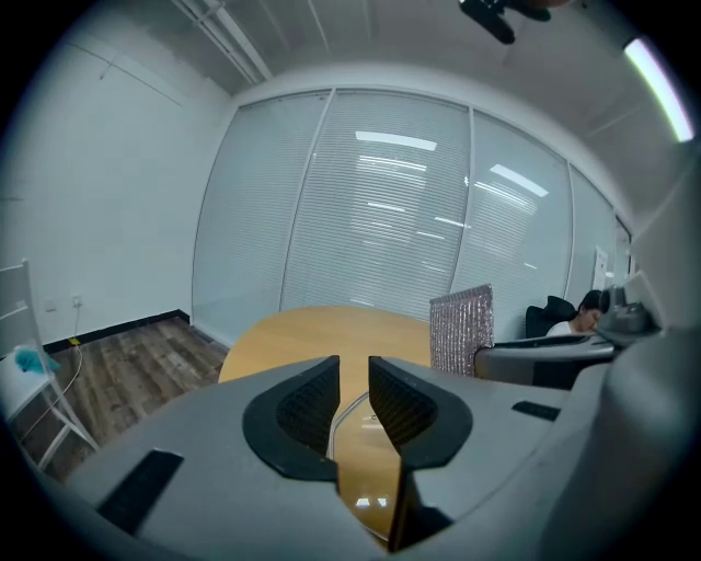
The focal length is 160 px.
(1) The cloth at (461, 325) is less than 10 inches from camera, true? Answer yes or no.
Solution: yes
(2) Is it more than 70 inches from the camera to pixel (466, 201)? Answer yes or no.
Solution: no
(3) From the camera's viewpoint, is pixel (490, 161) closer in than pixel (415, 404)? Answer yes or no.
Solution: no
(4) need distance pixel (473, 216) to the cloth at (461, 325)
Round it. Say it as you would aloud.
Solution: thirty-nine inches
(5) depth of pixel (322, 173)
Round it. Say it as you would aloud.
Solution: thirty-seven inches
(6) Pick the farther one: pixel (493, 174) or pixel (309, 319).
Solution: pixel (493, 174)
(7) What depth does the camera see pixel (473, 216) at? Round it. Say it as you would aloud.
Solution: thirty-two inches
